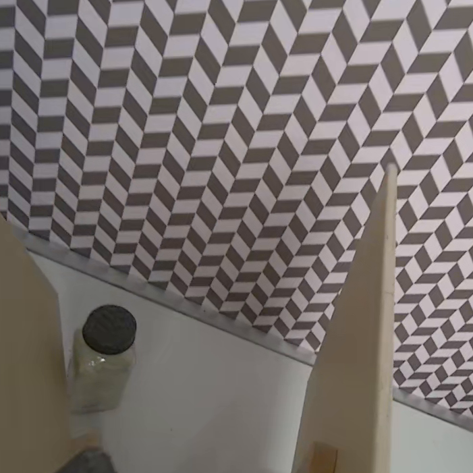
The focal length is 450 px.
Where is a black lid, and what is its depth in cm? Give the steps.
Position in the image: (113, 325)
Edge pixels: (109, 305), (109, 354)
Span in the image = 354 − 305 = 49 px
True span ≈ 4.6 cm
Distance from the camera = focal length × true span / span in the image = 450 × 4.6 / 49 = 42.2 cm
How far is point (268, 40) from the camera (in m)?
0.41
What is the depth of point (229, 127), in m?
0.46
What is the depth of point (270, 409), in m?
0.60
